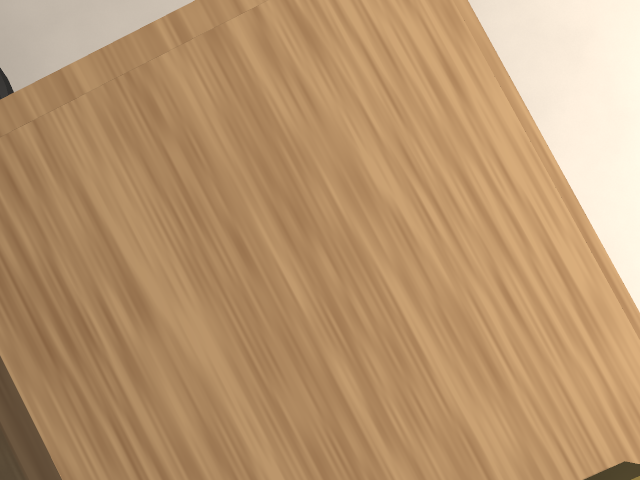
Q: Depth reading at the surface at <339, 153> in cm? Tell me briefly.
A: That's 42.4 centimeters.
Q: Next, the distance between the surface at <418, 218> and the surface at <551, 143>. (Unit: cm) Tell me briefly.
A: Close to 48.2 centimeters.
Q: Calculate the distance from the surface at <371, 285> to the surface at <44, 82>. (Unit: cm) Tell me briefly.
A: About 11.6 centimeters apart.
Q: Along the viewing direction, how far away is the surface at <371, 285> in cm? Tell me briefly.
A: Its depth is about 42.0 centimeters.
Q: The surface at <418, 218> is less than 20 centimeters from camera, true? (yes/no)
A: no
